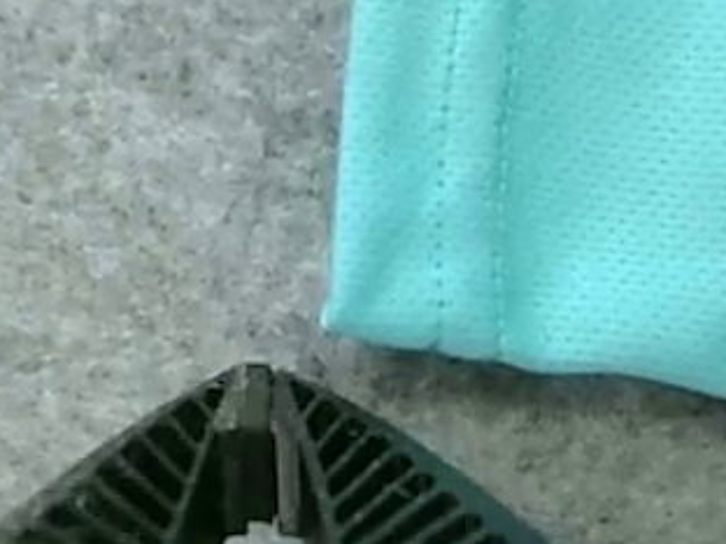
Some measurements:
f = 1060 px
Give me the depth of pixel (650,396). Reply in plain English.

The depth of pixel (650,396) is 13.1 cm.

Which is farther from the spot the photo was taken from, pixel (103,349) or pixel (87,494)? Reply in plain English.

When pixel (103,349) and pixel (87,494) are compared by camera distance, the farther is pixel (103,349).

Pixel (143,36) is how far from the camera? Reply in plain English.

The camera's distance to pixel (143,36) comes out to 13.0 cm.

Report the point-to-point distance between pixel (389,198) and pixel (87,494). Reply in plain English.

In the real scene, pixel (389,198) and pixel (87,494) are separated by 4.5 cm, point to point.

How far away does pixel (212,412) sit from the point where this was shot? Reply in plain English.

Looking through the camera, pixel (212,412) is about 11.7 cm away.

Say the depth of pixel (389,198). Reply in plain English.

Measured from the camera, pixel (389,198) is 11.8 cm away.

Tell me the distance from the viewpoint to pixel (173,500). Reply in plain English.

By my estimate, pixel (173,500) is 10.7 cm from the camera.

